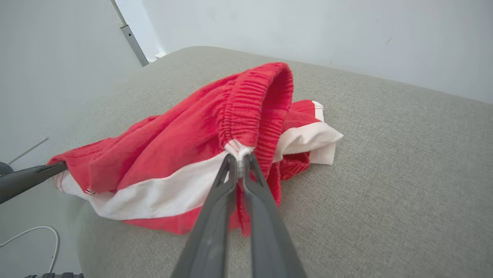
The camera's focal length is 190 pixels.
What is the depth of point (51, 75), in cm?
78.1
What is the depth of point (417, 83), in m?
0.414
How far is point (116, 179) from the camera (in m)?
0.181
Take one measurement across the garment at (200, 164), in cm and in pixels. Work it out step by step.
Physical size ≈ 28.7 cm
Edge pixels: (97, 213), (322, 107)
Size in pixels = √((322 − 97)² + (213 − 107)²) = 249 px
